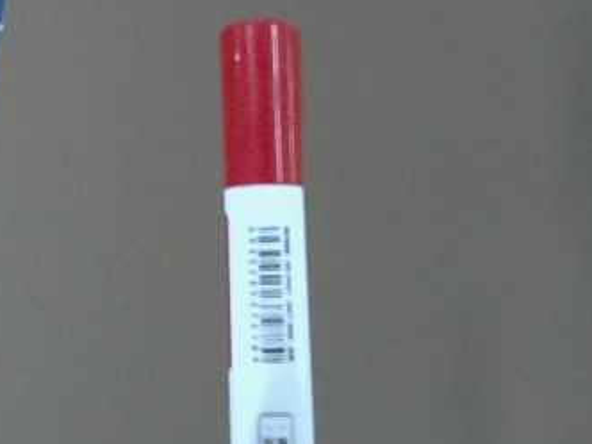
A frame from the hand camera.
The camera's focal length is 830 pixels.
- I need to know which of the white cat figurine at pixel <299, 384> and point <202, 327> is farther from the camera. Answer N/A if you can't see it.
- N/A
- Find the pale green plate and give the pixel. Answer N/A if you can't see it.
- N/A
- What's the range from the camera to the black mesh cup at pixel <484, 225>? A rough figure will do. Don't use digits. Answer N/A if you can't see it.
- N/A
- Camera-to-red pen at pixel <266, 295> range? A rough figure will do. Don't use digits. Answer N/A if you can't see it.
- six inches
